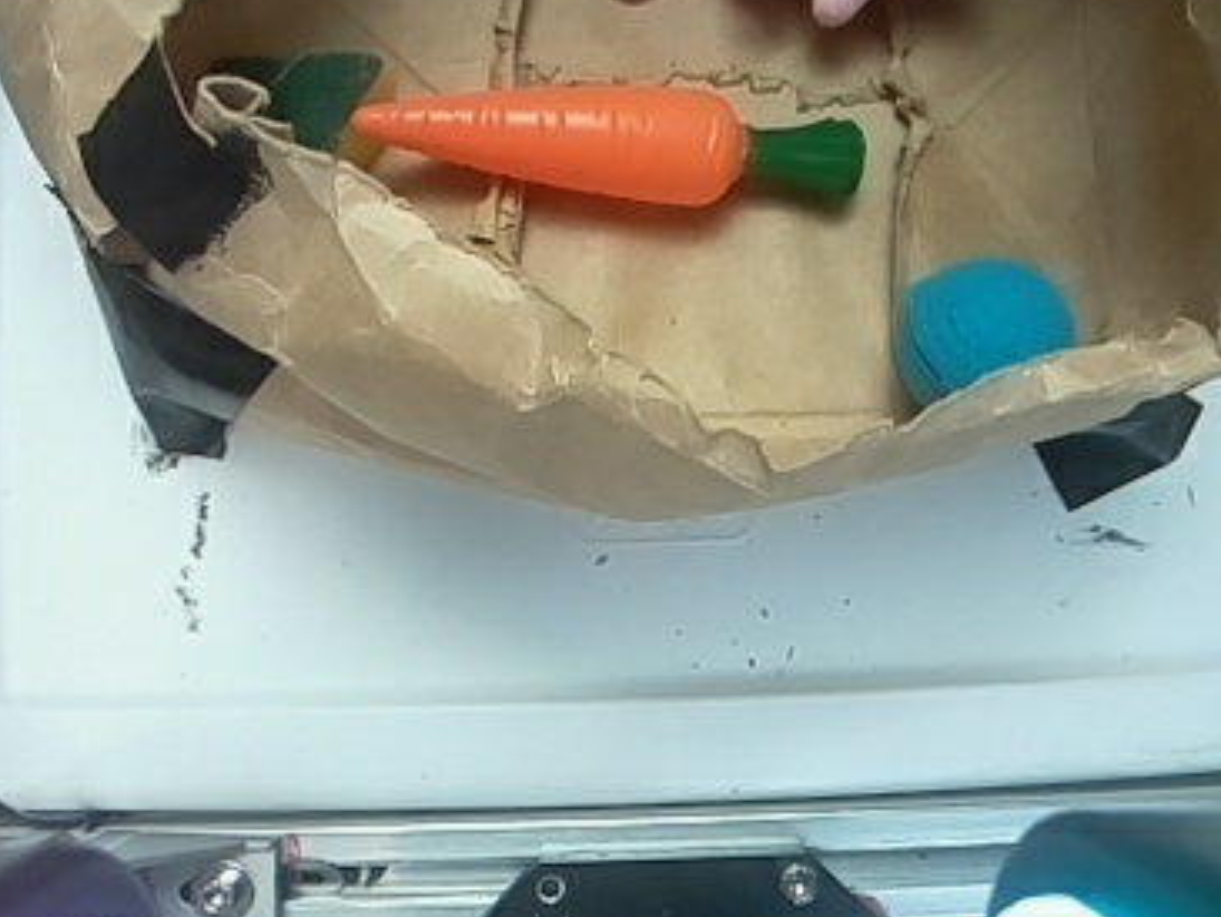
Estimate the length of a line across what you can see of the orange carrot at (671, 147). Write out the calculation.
Real span: about 12.9 cm
Edges: (346, 126), (863, 160)
Apparent span = sqrt((863 - 346)^2 + (160 - 126)^2) = 518 px
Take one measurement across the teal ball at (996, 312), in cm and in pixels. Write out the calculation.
Real span: about 3.9 cm
Edges: (902, 349), (1058, 288)
Apparent span = sqrt((1058 - 902)^2 + (349 - 288)^2) = 168 px
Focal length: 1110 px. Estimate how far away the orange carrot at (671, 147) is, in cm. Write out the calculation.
Depth = focal length * real span / apparent span = 1110 * 12.9 / 518 = 27.6 cm
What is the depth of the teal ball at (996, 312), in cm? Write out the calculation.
Depth = focal length * real span / apparent span = 1110 * 3.9 / 168 = 25.8 cm
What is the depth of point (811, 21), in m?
0.29
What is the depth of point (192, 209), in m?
0.17
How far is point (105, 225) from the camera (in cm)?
17.9
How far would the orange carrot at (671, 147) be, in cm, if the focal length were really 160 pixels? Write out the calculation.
Depth = focal length * real span / apparent span = 160 * 12.9 / 518 = 4.0 cm
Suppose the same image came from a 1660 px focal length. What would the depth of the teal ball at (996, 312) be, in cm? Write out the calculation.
Depth = focal length * real span / apparent span = 1660 * 3.9 / 168 = 38.5 cm
